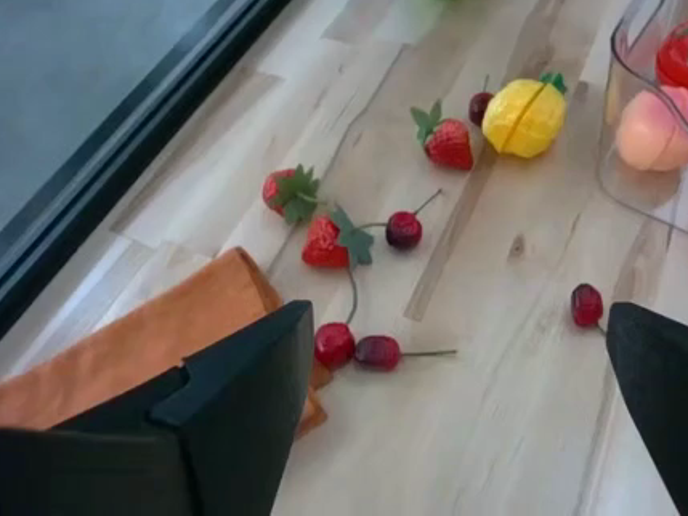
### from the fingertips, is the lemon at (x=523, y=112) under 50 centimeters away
yes

